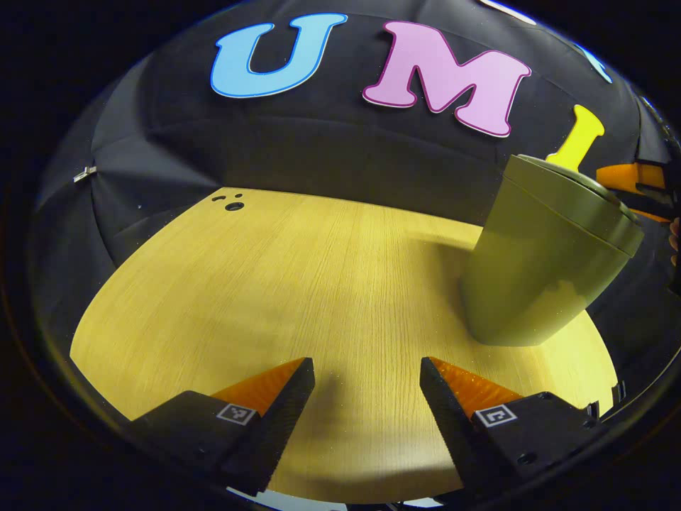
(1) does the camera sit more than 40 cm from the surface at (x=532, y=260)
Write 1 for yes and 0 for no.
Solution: 0
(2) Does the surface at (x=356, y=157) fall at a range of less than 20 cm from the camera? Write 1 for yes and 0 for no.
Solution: 0
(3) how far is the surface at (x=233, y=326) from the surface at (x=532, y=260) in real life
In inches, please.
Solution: ~15.6 in.
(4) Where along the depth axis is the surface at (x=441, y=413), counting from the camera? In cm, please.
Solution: ~8.3 cm.
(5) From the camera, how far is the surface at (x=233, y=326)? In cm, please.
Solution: ~28.3 cm.
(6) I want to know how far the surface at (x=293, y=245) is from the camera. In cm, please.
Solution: ~46.0 cm.
